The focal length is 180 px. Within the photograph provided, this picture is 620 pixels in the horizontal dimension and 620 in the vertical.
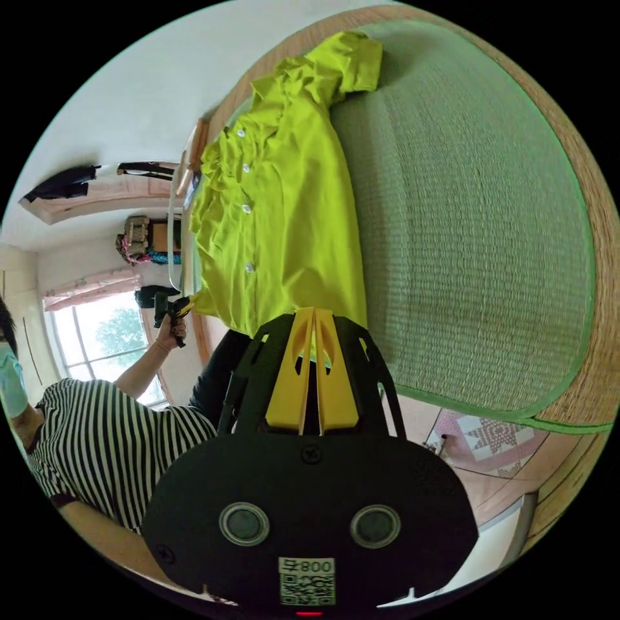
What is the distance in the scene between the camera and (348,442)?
47 mm

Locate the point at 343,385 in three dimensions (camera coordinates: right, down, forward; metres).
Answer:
(0.013, 0.029, 0.072)

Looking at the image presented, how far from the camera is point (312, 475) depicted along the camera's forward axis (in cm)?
3.9

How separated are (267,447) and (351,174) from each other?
0.29 m

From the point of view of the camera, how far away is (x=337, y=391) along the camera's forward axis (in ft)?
0.23

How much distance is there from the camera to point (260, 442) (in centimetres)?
4.7

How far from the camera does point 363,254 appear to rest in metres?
0.22

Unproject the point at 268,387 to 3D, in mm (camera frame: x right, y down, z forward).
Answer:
(-18, 29, 70)

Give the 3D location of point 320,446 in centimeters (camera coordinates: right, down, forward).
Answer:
(0.2, 3.9, 4.7)

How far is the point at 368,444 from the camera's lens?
4.7 cm

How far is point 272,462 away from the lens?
1.65 inches

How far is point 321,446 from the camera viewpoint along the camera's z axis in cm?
4.7

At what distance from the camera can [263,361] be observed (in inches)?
3.14

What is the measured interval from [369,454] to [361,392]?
0.089ft

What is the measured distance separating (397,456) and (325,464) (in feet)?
0.07
